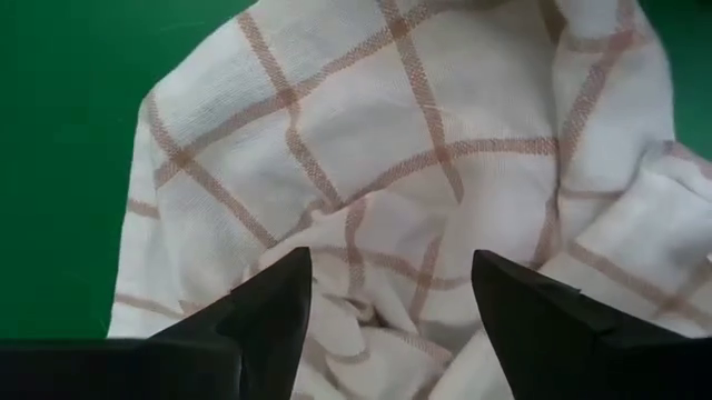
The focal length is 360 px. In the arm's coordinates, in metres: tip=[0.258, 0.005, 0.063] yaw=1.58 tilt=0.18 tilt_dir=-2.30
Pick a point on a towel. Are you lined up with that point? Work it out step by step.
Towel: pixel (396, 133)
Going straight down, the gripper lands at: (398, 214)
Gap right in the image ~ -0.002 m
Gap up in the image ~ 0.035 m
Image right, in the arm's axes = (cos(yaw), sin(yaw)) = (cos(1.58), sin(1.58)) = (-0.009, 1.000)
Image up, in the arm's axes = (-sin(yaw), cos(yaw)) = (-1.000, -0.009)
Move = gap right * image right + gap up * image up = -0.002 * (-0.009, 1.000) + 0.035 * (-1.000, -0.009) = (-0.035, -0.002) m
Target = tip + move = (0.258, 0.005) + (-0.035, -0.002) = (0.223, 0.003) m
Length of the move = sqrt((-0.035)**2 + (-0.002)**2) = 0.035 m
Lined up (within 0.02 m)? 0.035 >= 0.02, so no
